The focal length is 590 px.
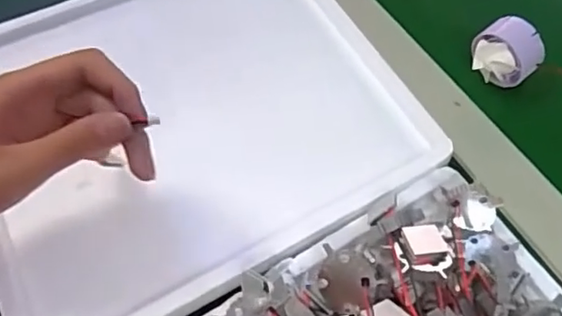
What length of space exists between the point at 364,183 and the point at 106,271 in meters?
0.161

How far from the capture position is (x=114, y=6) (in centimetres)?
45.8

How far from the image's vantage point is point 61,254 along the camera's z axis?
0.363 metres

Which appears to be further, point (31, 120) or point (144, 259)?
point (144, 259)

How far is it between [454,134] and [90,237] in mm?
252

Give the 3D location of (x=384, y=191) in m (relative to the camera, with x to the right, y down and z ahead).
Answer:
(0.065, 0.019, 0.363)

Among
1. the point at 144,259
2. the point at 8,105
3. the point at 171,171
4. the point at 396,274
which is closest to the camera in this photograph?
the point at 8,105

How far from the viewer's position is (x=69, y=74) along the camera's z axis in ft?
0.936

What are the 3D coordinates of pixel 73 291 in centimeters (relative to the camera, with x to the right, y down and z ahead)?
(-11.4, 7.3, 35.4)

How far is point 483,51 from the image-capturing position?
16.42 inches

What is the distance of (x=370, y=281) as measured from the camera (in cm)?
30.6

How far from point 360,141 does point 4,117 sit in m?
0.214

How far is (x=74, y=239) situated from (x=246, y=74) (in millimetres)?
163

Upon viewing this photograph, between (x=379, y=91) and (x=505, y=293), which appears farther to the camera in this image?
(x=379, y=91)

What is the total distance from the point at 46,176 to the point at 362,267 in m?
0.161

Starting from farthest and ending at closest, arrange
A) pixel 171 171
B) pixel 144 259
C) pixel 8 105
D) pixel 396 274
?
pixel 171 171, pixel 144 259, pixel 396 274, pixel 8 105

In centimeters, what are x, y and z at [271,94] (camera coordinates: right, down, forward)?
(-0.5, -4.8, 43.1)

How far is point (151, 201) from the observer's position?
0.387 m

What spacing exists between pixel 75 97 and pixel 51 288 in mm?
121

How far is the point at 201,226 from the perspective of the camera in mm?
373

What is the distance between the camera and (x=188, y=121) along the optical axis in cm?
42.6

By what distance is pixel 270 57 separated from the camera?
0.444m
